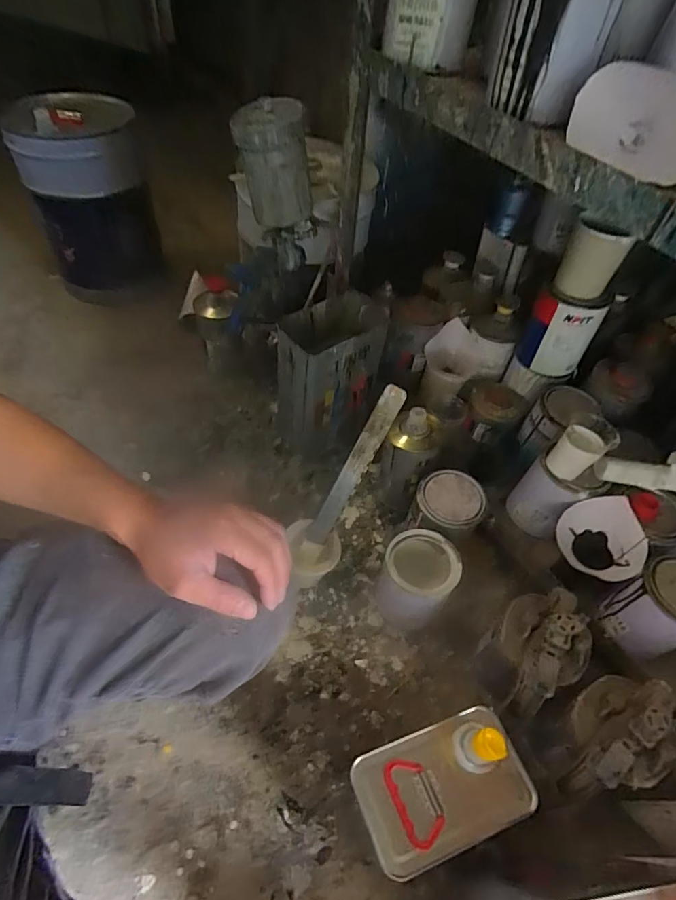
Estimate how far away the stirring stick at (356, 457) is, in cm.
70.7
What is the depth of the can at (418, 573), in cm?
71.5
